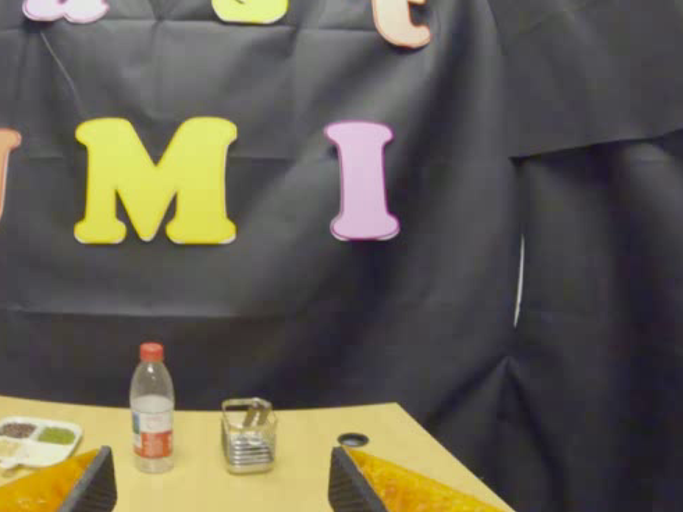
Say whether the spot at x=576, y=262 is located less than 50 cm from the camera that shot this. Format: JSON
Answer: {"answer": false}
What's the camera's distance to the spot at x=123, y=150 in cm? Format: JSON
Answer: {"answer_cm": 85.0}
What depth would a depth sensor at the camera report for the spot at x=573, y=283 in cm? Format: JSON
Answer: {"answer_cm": 89.1}
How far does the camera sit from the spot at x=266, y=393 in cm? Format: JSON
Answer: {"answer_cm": 96.9}
